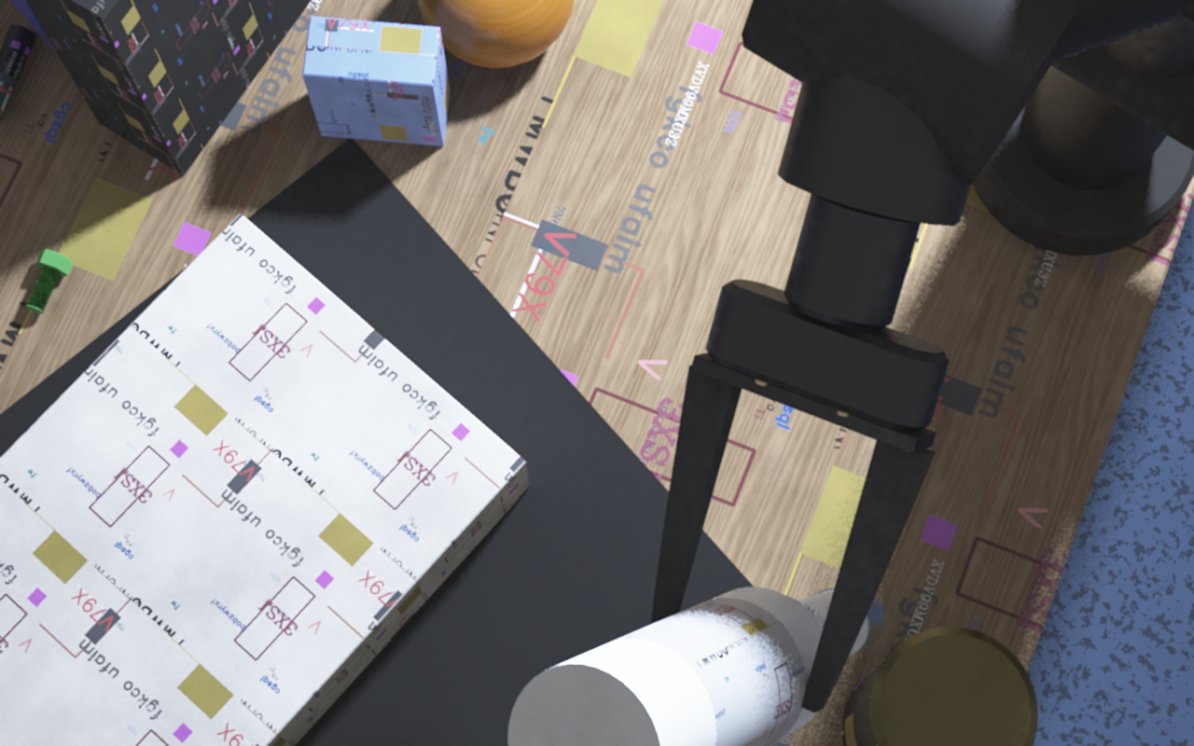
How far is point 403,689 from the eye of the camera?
1025 millimetres

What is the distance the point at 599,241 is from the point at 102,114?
0.26 meters

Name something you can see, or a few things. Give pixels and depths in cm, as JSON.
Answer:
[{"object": "bolt", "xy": [48, 278], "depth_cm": 106.6}, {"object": "box", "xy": [377, 80], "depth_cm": 101.9}]

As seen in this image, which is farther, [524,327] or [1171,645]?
[1171,645]

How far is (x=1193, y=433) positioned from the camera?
1686mm

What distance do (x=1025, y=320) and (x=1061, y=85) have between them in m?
0.14

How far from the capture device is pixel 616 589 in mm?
1038

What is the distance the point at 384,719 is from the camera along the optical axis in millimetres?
1021

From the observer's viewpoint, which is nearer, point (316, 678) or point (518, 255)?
point (316, 678)

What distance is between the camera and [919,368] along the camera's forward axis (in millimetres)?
743

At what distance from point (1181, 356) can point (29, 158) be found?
985 mm

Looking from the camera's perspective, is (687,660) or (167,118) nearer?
(687,660)

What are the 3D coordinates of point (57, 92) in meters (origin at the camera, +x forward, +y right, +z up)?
(1.104, -0.284, 0.147)

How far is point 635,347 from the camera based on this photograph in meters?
1.07

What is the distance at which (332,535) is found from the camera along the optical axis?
98.2cm

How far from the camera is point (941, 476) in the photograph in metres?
1.05

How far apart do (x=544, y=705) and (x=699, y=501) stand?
124 millimetres

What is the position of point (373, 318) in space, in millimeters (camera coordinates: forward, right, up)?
(1073, -114, 28)
